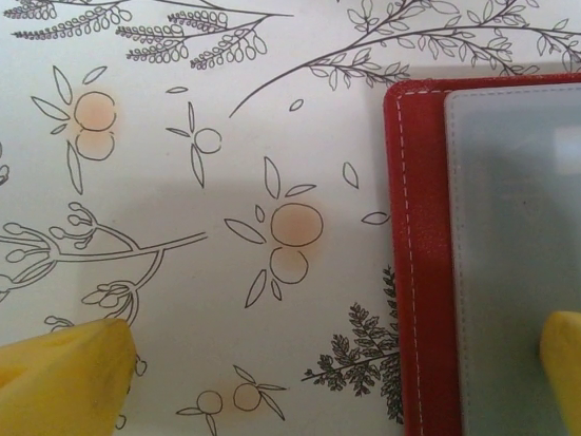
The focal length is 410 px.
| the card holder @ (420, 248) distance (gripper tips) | 2.7 cm |
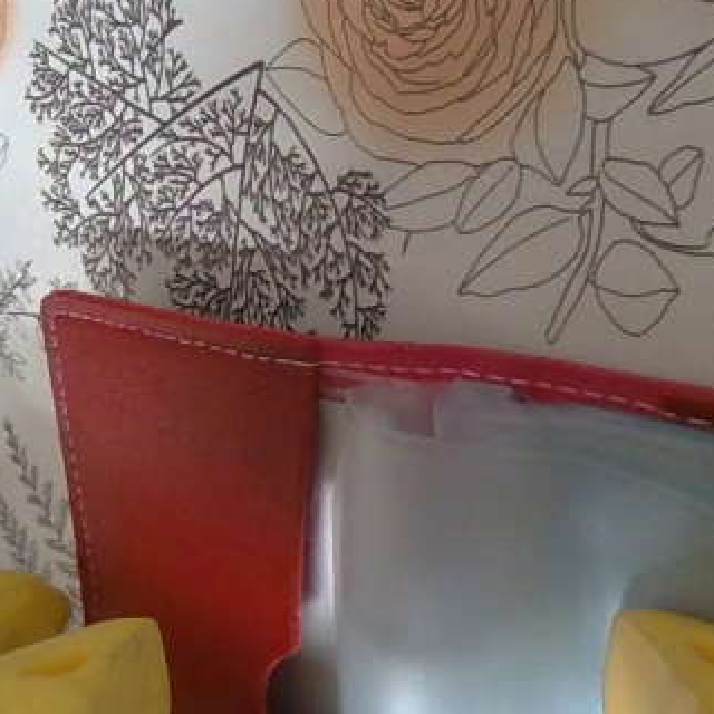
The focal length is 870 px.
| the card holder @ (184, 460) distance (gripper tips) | 5.1 cm |
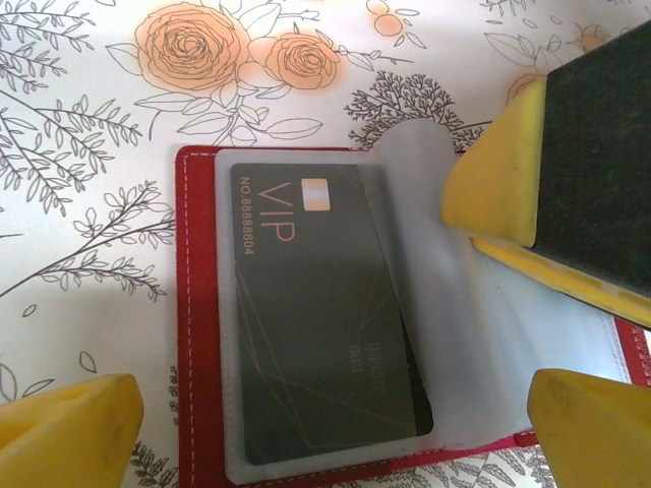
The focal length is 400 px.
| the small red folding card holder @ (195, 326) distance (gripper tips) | 4.6 cm |
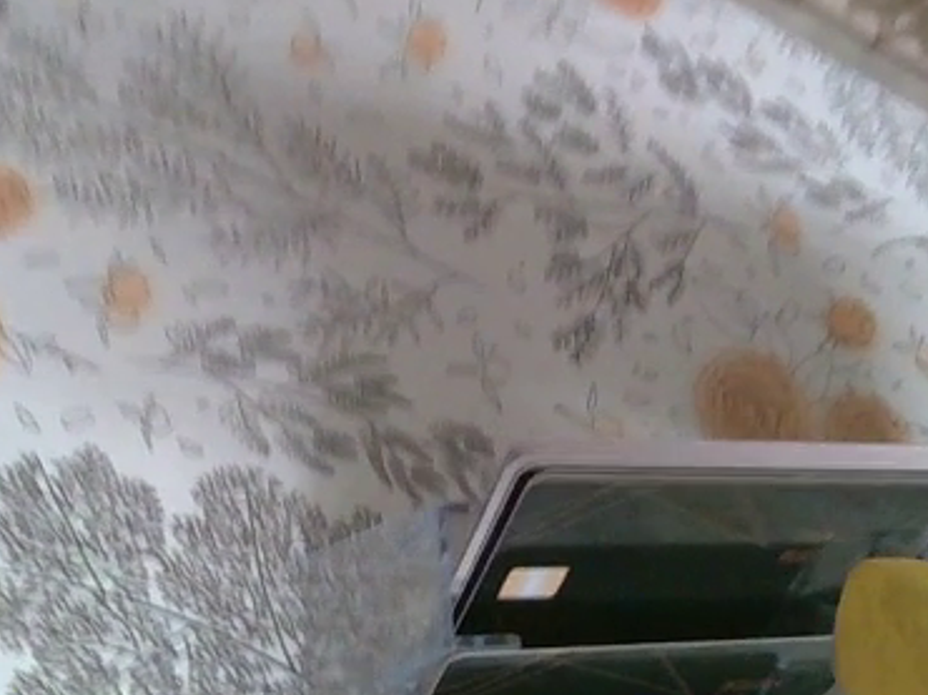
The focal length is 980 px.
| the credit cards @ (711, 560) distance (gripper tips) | 10.5 cm |
